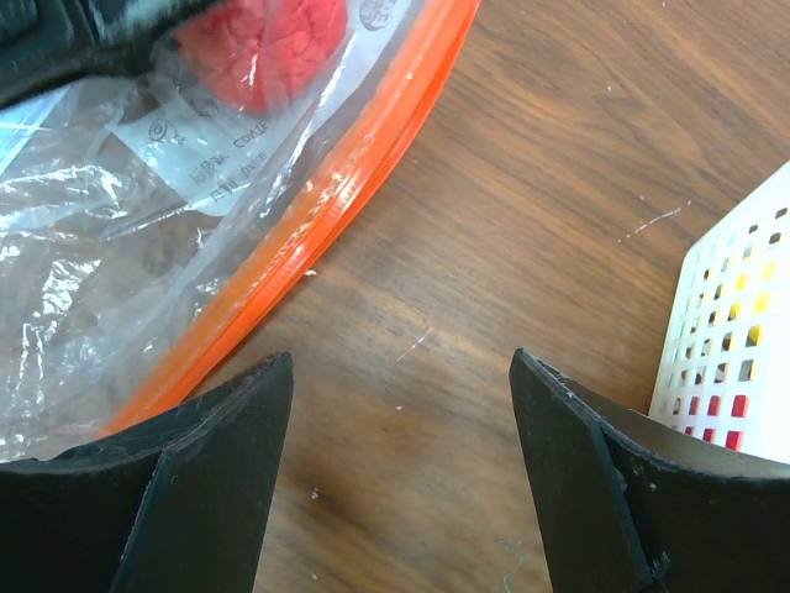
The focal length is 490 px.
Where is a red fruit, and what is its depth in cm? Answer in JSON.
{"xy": [256, 52], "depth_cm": 19.1}
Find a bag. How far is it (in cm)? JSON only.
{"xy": [170, 198], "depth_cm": 19.4}
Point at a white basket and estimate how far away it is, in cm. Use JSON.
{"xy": [722, 383], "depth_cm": 15.5}
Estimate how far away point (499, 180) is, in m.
0.216
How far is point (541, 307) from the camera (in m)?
0.212
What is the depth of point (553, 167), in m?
0.221
